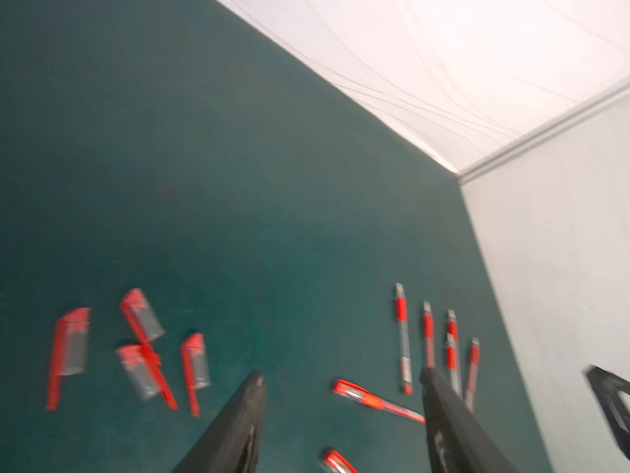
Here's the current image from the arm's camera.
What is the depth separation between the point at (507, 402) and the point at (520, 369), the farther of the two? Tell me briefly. Estimated 127 mm.
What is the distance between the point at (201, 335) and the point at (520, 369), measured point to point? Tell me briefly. Estimated: 729 mm.
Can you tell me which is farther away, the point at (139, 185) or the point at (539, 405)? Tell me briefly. Probably the point at (539, 405).
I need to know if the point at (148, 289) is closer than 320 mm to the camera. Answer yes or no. Yes.
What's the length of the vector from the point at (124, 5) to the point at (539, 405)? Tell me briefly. approx 933 mm
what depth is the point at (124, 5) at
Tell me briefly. Around 297 mm.
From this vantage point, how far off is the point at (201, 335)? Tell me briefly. Approximately 239 mm.
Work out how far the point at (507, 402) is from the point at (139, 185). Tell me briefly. approx 653 mm
